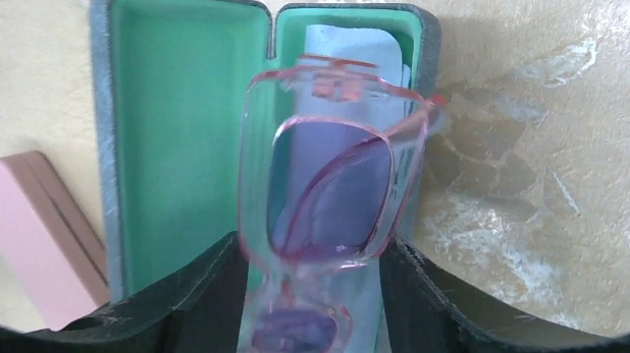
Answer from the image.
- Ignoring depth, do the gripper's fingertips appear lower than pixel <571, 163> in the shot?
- Yes.
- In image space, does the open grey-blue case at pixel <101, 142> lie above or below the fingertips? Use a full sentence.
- The open grey-blue case at pixel <101, 142> appears above the fingertips in the camera image.
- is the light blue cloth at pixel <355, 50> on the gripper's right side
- yes
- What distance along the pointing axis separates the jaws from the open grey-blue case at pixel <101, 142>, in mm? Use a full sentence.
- The forward distance from the fingertips along the tool axis to the open grey-blue case at pixel <101, 142> is 32 mm.
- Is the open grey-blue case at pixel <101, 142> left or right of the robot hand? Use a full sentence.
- The side of the gripper that the open grey-blue case at pixel <101, 142> is on is the left.
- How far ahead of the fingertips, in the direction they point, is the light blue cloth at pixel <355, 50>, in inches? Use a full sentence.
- Along the tool axis, the light blue cloth at pixel <355, 50> sits beyond the tool tip by 2.3 in.
